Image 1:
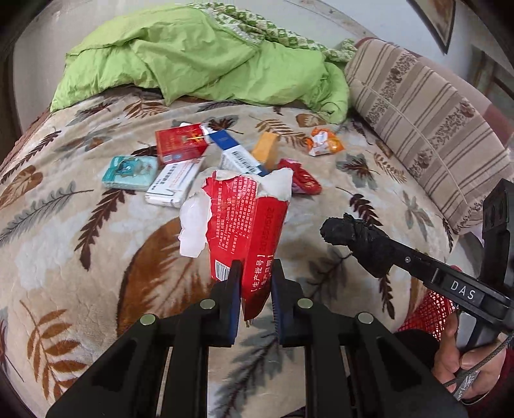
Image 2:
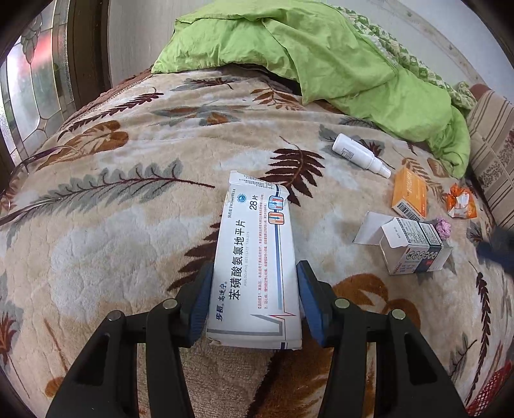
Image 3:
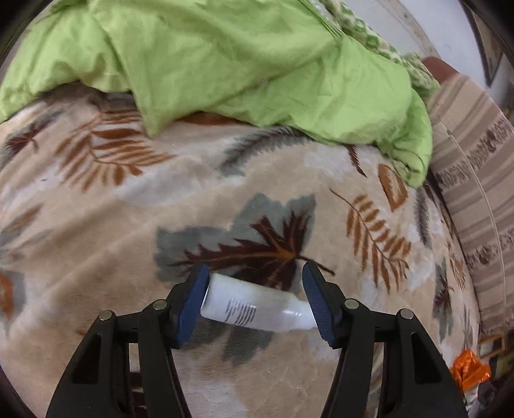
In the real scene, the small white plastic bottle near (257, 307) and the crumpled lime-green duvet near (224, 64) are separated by 23 cm, point to point.
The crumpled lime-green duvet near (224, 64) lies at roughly 17 cm from the camera.
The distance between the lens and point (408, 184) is 38 cm.
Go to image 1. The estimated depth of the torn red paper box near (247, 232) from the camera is 10 cm.
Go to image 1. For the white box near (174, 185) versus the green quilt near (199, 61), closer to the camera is the white box.
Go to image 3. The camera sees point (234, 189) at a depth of 18 cm.
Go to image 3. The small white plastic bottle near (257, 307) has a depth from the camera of 11 cm.
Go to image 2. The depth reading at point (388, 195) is 22 cm.
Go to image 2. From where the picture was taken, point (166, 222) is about 14 cm away.
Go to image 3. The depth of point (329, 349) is 13 cm.
